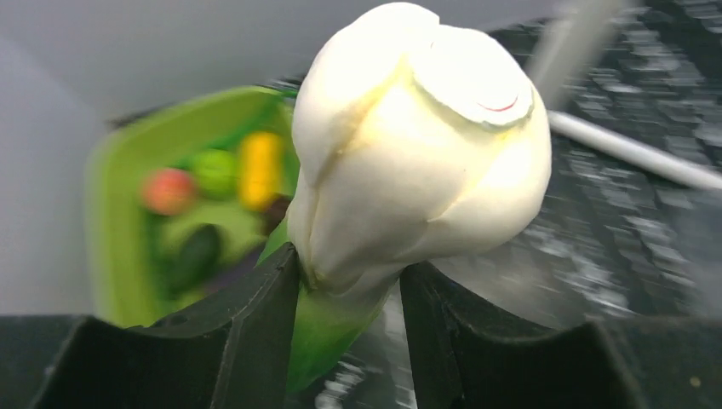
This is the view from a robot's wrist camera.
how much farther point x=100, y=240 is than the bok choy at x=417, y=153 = 378 mm
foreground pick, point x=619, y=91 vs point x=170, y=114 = point x=170, y=114
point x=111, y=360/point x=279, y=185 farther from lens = point x=279, y=185
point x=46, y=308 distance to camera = 420 mm
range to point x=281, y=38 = 551 mm
